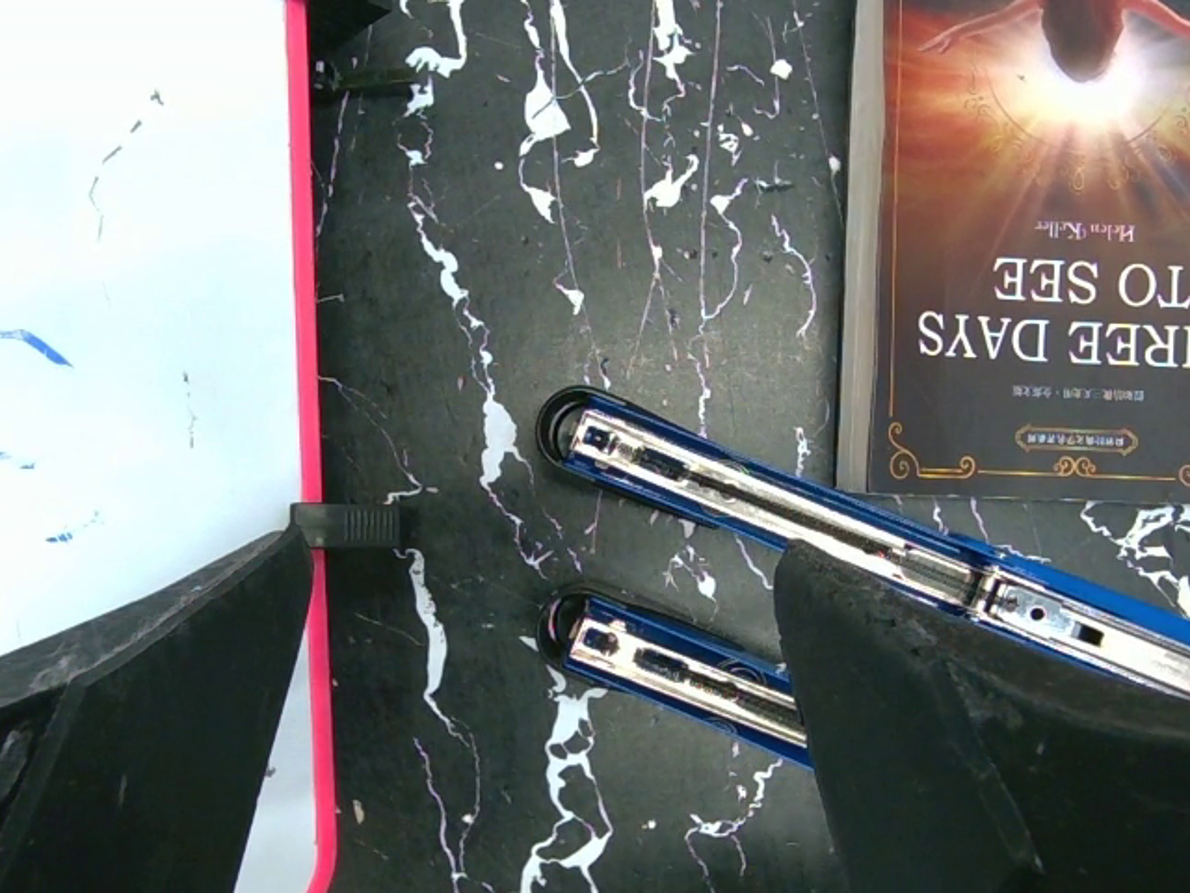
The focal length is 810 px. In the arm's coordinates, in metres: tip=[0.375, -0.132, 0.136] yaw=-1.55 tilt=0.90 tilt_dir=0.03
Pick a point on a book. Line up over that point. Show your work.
Book: pixel (1086, 131)
Going straight down, the gripper lands at: (548, 516)
Gap right in the image: about 0.170 m
Gap up in the image: about 0.122 m
Image right, in the arm's axes = (cos(yaw), sin(yaw)) = (cos(-1.55), sin(-1.55)) = (0.021, -1.000)
Image up, in the arm's axes = (-sin(yaw), cos(yaw)) = (1.000, 0.021)
Move = gap right * image right + gap up * image up = 0.170 * (0.021, -1.000) + 0.122 * (1.000, 0.021) = (0.126, -0.167) m
Goal = tip + move = (0.375, -0.132) + (0.126, -0.167) = (0.501, -0.299) m
Length of the move = sqrt(0.126^2 + (-0.167)^2) = 0.209 m
Lined up to begin with (within 0.02 m)? 0.209 >= 0.02, so no
